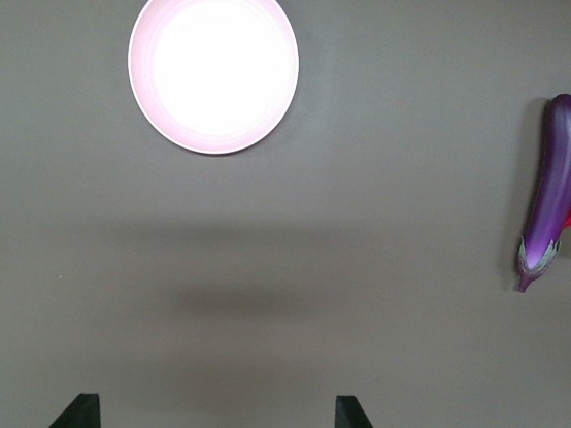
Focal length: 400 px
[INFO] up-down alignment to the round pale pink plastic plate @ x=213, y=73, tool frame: Up 25 centimeters
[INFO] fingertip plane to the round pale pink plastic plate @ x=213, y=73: 34 centimeters
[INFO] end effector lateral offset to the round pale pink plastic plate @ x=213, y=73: Left 3 centimeters
